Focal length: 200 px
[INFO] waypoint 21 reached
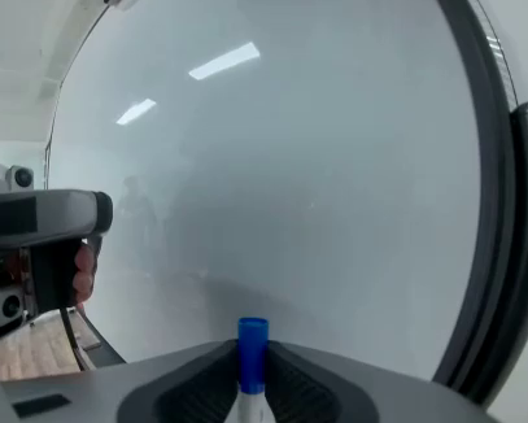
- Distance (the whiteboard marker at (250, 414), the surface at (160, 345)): 15.5cm
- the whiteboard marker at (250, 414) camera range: 8.2cm
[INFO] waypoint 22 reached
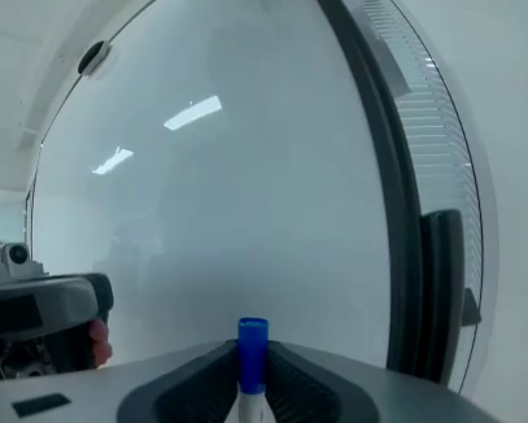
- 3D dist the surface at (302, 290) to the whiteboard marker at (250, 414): 8.8cm
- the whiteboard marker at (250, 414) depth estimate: 8.0cm
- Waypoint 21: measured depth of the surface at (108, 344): 26.1cm
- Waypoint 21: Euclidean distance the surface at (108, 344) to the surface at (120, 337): 10.1cm
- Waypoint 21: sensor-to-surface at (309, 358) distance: 7.5cm
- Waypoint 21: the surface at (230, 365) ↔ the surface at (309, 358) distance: 4.2cm
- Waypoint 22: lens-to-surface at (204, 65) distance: 19.5cm
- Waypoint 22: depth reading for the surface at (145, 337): 17.7cm
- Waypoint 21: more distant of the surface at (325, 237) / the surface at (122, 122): the surface at (122, 122)
